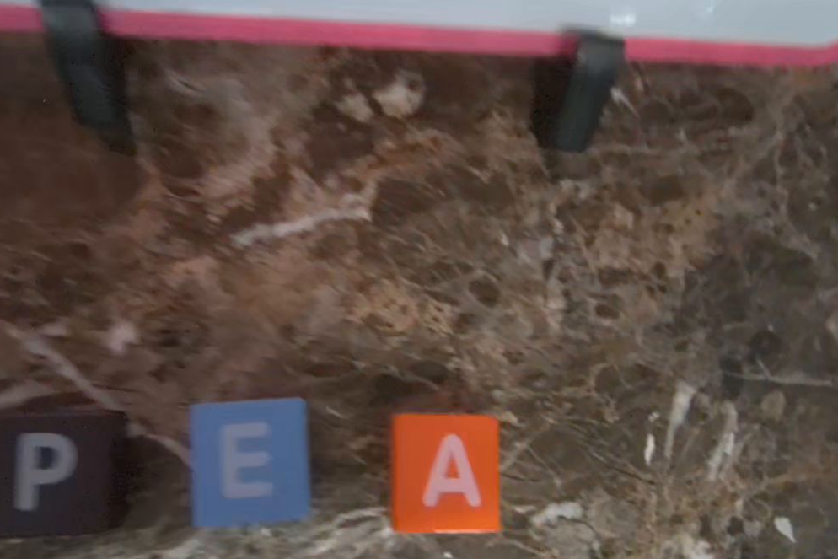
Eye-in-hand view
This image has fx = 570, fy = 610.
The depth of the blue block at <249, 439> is 15.0 cm.
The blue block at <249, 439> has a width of 2.9 cm.
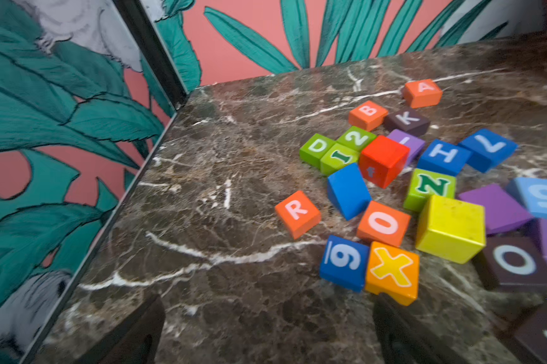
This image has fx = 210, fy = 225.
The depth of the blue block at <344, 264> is 15.2 cm.
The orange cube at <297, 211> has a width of 3.0 cm.
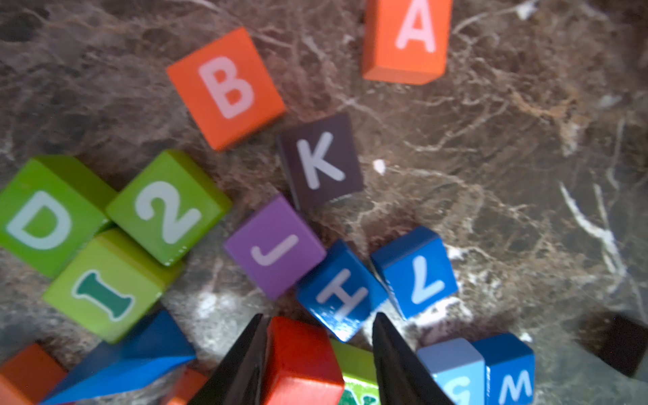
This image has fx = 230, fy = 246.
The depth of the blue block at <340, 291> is 9.6 cm.
